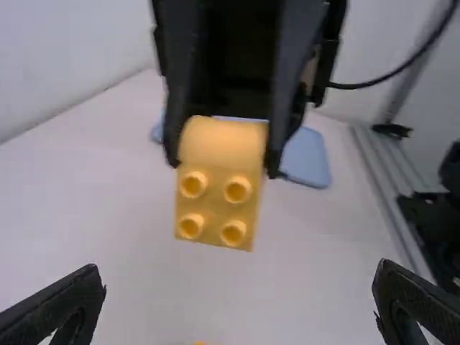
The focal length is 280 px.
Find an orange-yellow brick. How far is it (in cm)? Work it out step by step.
Pixel: (219, 213)
Opposite edges: (212, 245), (226, 121)
Size in pixels = √((226 − 212)² + (245 − 121)²) = 125 px
Actual size ≈ 4.6 cm
Depth = focal length × actual size / size in pixels = 280 × 4.6 / 125 = 10.3 cm
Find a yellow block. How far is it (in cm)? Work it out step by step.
Pixel: (219, 151)
Opposite edges: (212, 245), (225, 121)
Size in pixels = √((225 − 212)² + (245 − 121)²) = 125 px
Actual size ≈ 4.6 cm
Depth = focal length × actual size / size in pixels = 280 × 4.6 / 125 = 10.3 cm
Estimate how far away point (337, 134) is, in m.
0.814
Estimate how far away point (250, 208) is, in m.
0.099
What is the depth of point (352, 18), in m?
0.717
